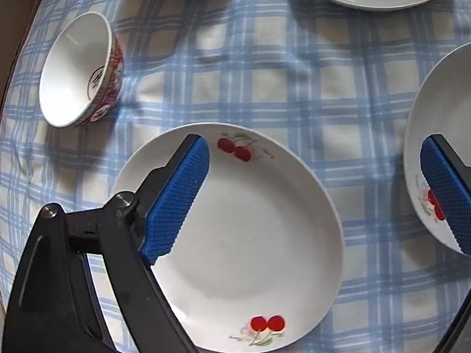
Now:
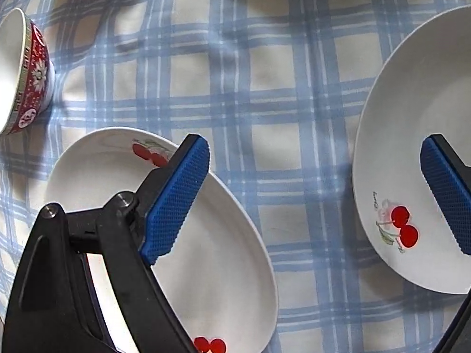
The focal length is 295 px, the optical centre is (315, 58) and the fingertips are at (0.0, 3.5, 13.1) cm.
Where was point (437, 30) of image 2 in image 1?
[458, 58]
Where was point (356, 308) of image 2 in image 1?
[398, 279]
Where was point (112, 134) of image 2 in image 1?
[205, 128]
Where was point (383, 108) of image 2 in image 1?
[423, 116]
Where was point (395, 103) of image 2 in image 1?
[431, 112]
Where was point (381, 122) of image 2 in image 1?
[422, 125]
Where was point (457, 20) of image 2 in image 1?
out of view
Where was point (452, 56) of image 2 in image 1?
[468, 78]
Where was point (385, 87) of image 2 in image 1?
[424, 101]
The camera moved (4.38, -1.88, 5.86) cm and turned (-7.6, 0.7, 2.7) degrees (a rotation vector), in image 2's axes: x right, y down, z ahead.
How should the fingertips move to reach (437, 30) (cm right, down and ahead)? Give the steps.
In image 1: (458, 58)
Lens distortion: too large to triangulate
Depth ≈ 16.7 cm
Right of the camera ≈ 7.4 cm
Down from the camera ≈ -1.7 cm
From the fingertips = (right, down, depth) - fingertips = (7.4, -1.7, 16.7) - (0.0, 3.5, 13.1) = (7.4, -5.2, 3.6) cm
Would closing now pinch that exact spot? no
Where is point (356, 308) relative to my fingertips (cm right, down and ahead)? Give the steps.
In image 1: (398, 279)
Lens distortion: too large to triangulate
Depth ≈ 13.9 cm
Right of the camera ≈ 2.7 cm
Down from the camera ≈ 16.4 cm
From the fingertips = (right, down, depth) - fingertips = (2.7, 16.4, 13.9) - (0.0, 3.5, 13.1) = (2.7, 12.9, 0.8) cm
Would closing now pinch that exact spot? no
